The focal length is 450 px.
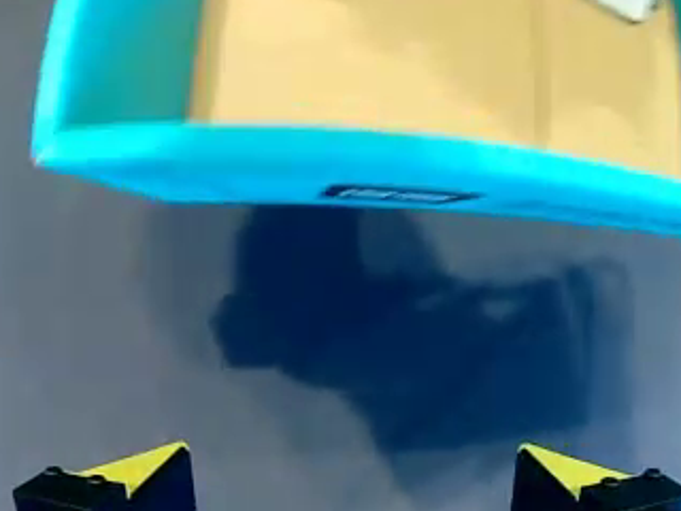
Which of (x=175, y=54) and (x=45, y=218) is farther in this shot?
(x=45, y=218)

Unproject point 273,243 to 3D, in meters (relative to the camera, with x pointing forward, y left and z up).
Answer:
(0.238, 0.036, 0.006)

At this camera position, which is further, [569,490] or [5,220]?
[5,220]

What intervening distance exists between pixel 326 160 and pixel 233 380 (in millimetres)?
175

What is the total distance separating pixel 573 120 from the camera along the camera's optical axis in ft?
0.821

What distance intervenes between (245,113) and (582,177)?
173 mm

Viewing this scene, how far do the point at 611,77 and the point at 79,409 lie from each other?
0.409m

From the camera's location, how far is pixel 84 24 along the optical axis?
92mm

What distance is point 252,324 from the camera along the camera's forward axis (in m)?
0.239

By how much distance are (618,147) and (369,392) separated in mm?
230

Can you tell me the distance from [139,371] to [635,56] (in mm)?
395

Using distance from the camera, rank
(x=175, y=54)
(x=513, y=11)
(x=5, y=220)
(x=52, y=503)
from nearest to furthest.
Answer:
(x=52, y=503), (x=175, y=54), (x=5, y=220), (x=513, y=11)

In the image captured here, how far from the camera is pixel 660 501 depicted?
61mm

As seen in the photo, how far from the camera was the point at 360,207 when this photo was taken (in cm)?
24.2

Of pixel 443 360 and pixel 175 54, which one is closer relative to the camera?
pixel 175 54

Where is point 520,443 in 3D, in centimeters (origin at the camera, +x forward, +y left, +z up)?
(26.5, -12.1, -12.6)

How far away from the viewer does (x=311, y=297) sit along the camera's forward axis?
24.2 cm

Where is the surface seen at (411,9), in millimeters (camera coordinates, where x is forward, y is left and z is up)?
(233, -40, 145)

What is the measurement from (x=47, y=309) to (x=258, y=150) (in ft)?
0.675

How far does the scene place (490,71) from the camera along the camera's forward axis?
241 millimetres

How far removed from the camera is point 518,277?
0.257 m

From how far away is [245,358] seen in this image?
239 mm

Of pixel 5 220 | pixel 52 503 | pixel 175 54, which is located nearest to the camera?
pixel 52 503
